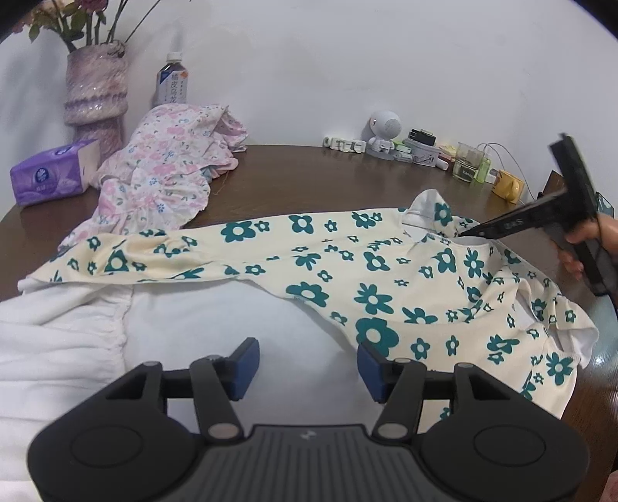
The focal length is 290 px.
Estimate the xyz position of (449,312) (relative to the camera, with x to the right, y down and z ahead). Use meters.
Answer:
(0.119, 0.027, 0.224)

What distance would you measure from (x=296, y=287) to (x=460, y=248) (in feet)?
0.608

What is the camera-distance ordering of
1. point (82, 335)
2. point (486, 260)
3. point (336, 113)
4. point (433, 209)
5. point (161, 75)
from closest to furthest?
point (82, 335) < point (486, 260) < point (433, 209) < point (161, 75) < point (336, 113)

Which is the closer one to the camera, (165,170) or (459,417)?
(459,417)

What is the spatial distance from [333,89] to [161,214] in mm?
575

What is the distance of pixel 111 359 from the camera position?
133 mm

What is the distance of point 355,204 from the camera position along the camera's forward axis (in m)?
0.394

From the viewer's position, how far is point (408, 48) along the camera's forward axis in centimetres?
57.5

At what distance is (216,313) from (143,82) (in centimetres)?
56.0

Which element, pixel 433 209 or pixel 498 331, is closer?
pixel 498 331

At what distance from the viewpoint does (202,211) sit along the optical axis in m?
0.304

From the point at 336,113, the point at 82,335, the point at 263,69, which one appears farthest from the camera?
the point at 336,113

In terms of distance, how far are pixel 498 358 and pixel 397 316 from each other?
0.305 ft

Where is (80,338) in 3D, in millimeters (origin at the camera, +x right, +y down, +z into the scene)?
(-140, 36, 133)

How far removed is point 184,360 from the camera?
0.503 feet

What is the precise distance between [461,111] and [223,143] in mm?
809

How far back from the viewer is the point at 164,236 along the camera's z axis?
0.217 m

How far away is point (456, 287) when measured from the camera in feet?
0.828

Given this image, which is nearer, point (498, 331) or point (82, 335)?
point (82, 335)

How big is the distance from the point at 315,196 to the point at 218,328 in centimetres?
26.6

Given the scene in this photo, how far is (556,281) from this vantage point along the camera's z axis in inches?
13.51

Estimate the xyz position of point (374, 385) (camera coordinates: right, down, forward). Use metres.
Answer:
(0.027, 0.043, 0.110)

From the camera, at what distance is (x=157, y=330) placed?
6.50 inches
